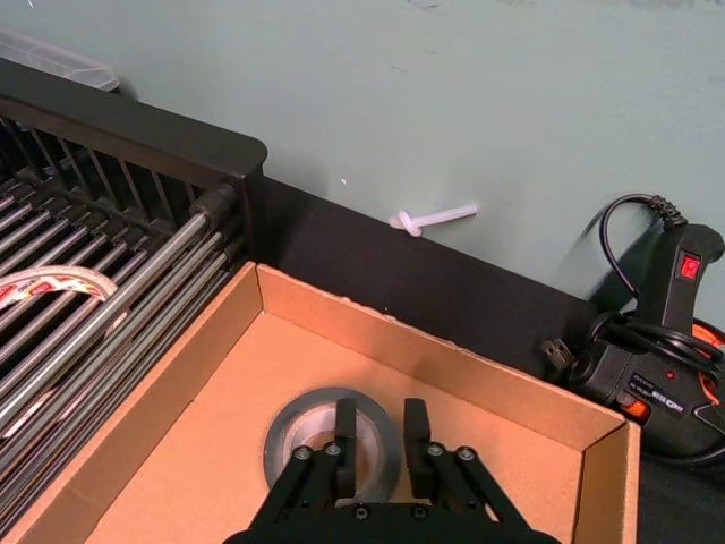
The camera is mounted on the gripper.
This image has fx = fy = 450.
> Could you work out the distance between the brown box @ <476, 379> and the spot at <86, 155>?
27.3 cm
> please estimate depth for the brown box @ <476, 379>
22.0 cm
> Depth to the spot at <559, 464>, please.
21.7 cm
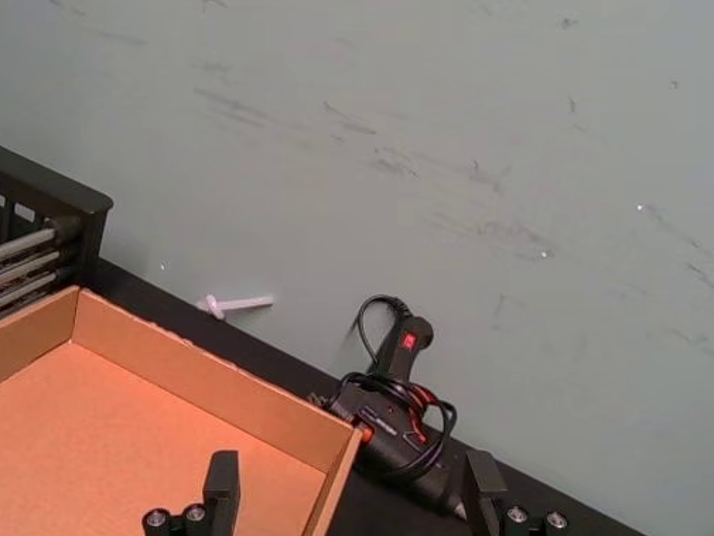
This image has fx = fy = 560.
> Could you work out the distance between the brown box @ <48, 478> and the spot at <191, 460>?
7.3 cm
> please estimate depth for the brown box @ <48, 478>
25.7 cm
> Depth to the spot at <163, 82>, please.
41.1 cm
